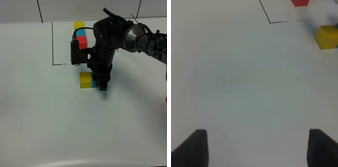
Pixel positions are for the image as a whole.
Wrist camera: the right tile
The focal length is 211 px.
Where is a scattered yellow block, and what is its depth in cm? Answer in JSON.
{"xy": [328, 36], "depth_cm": 46.0}
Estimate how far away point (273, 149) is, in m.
0.345
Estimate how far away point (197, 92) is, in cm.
39.3
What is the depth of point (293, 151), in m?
0.346
